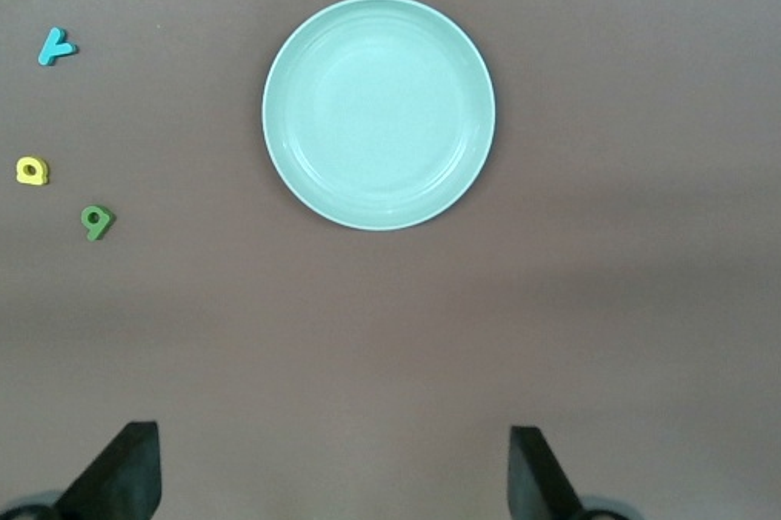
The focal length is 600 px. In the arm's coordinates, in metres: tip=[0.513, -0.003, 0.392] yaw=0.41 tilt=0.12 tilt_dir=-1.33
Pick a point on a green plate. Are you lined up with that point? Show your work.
Green plate: at (380, 96)
Going straight down, the gripper lands at: (371, 186)
Error right in the image ≈ 0.009 m
Error up in the image ≈ 0.080 m
Image right, in the arm's axes = (cos(yaw), sin(yaw)) = (cos(0.41), sin(0.41)) = (0.917, 0.399)
Image up, in the arm's axes = (-sin(yaw), cos(yaw)) = (-0.399, 0.917)
Move = error right × image right + error up × image up = 0.009 × (0.917, 0.399) + 0.080 × (-0.399, 0.917) = (-0.024, 0.077) m
New position = tip + move = (0.513, -0.003) + (-0.024, 0.077) = (0.489, 0.074) m
Distance to move = √((-0.024)² + 0.077²) = 0.081 m
Lined up (within 0.02 m)? 0.081 ≥ 0.02, so no
